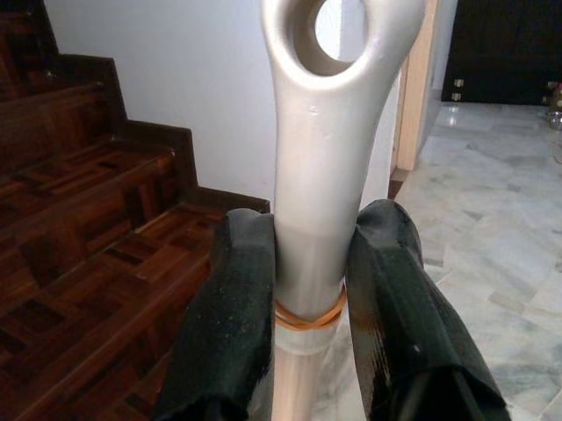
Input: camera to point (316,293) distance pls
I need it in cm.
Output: 9.2 cm.
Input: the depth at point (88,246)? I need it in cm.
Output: 83.8 cm.
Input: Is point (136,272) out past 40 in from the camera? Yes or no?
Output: No.
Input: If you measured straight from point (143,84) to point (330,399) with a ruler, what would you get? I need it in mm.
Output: 915 mm.
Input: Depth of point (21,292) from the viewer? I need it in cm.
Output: 74.7 cm.
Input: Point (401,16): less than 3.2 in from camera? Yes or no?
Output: Yes.
